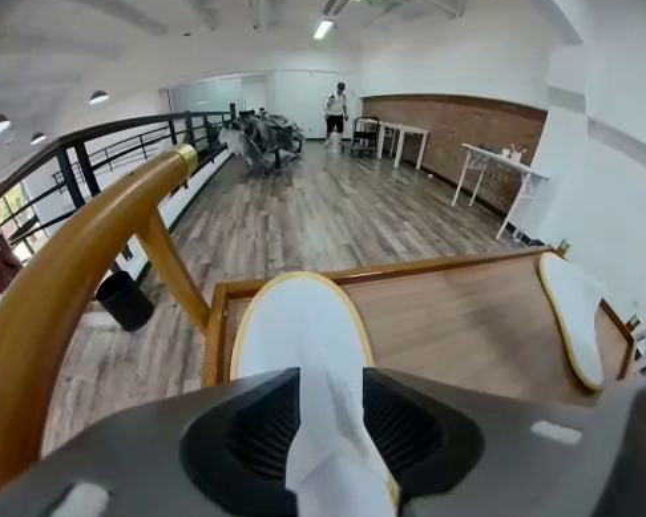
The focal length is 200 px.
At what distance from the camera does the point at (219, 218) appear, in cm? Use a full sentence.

The point at (219, 218) appears at a camera distance of 174.3 centimeters.

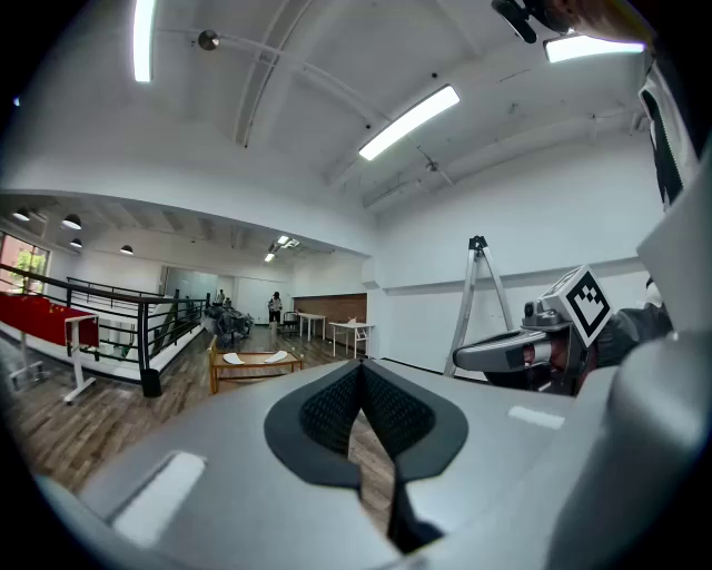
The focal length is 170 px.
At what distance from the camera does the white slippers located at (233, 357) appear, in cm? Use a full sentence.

The white slippers located at (233, 357) appears at a camera distance of 99.6 centimeters.

